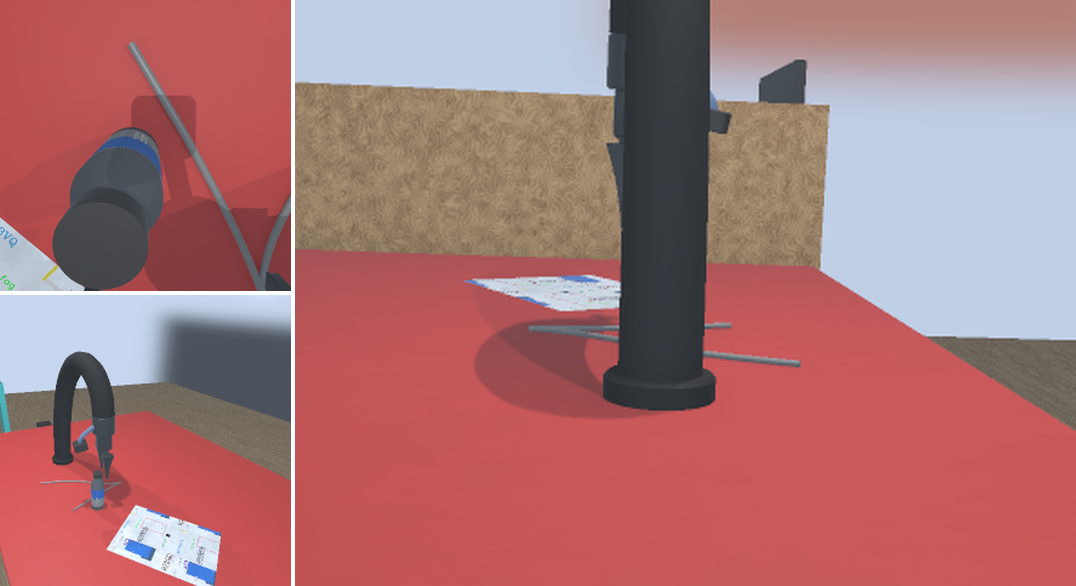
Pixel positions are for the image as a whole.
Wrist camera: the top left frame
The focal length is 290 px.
Question: Tell me the distance from the camera to the bottle near (x=111, y=217). Give it in mm.
Answer: About 87 millimeters from the camera.

Question: Which has the larger distance to the camera, the point at (x=199, y=42) or the point at (x=78, y=288)?
Answer: It's the point at (x=78, y=288).

Question: How far does the point at (x=61, y=136) lie from the point of view of this shot? Give it in mm.
Answer: The camera is 221 millimeters from the point at (x=61, y=136).

Question: From where this photo was taken, how far away is the point at (x=27, y=82)? Give it in mm.
Answer: 214 millimeters, roughly.

Question: What's the depth to the point at (x=132, y=150)? Give it in mm.
Answer: Estimated at 136 millimeters.

Question: quick q: the point at (x=290, y=283) under 200 millimeters from the cam? Write 1 for yes and 0 for no.
Answer: 0

Question: Taking 500 millimeters as the threshold, is the point at (x=4, y=174) beyond it from the camera? Write 1 for yes and 0 for no.
Answer: 0

